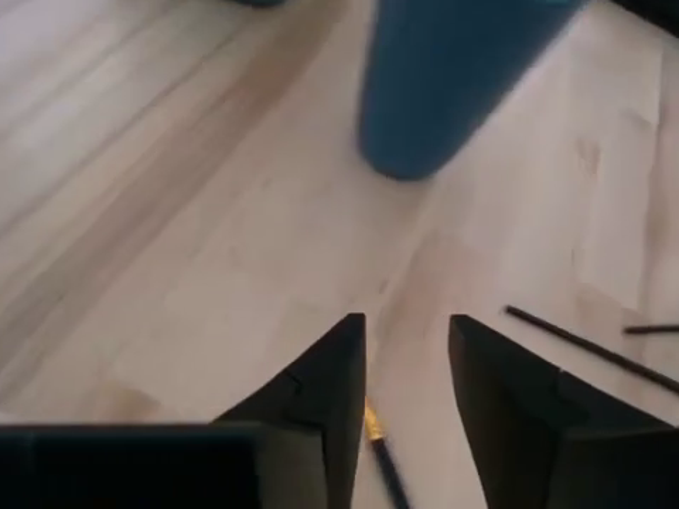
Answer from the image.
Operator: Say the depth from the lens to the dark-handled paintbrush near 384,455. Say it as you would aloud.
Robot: one hundred eighty-six millimetres
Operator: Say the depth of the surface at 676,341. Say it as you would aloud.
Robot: two hundred fifty-two millimetres
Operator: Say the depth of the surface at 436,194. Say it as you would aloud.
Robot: two hundred sixty-three millimetres
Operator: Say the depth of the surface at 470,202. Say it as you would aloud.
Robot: two hundred sixty-six millimetres
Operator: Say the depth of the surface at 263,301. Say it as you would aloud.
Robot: two hundred seven millimetres
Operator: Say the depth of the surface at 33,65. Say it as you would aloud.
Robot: two hundred forty-three millimetres
